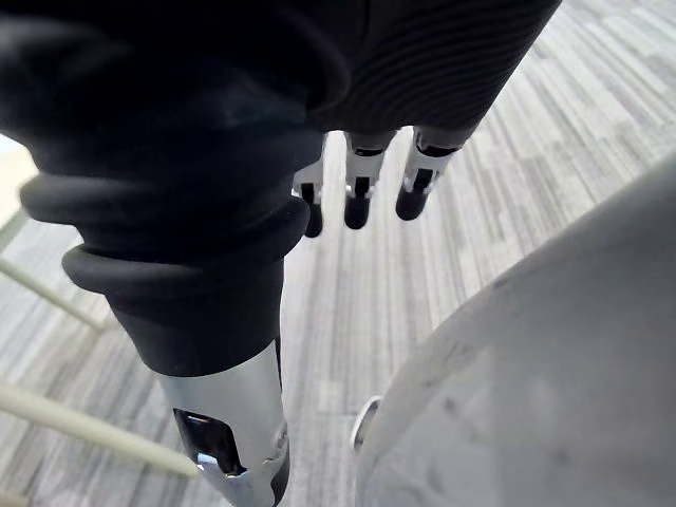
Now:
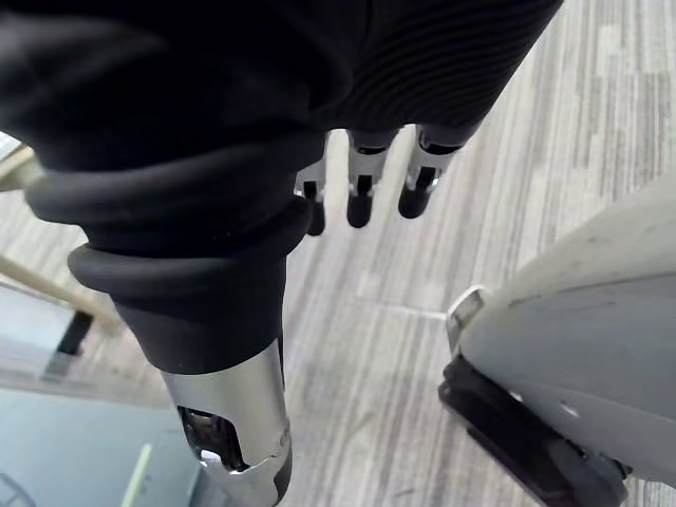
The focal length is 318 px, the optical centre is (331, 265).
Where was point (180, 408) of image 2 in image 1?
on the gripper
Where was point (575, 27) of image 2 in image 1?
hidden
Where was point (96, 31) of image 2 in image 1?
on the gripper
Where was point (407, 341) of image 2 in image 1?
hidden
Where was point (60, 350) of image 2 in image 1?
out of view
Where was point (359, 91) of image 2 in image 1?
on the gripper
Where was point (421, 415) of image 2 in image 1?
out of view
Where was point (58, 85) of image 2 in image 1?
on the gripper
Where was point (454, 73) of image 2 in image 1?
on the gripper
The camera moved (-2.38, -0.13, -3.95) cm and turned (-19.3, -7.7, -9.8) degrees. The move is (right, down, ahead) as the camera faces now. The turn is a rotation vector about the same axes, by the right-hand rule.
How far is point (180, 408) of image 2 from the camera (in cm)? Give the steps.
Match in image 1: it moves with the camera, so can't triangulate
Depth: about 8.4 cm
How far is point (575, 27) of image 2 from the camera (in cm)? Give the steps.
Match in image 1: hidden, so can't triangulate
Depth: about 64.5 cm
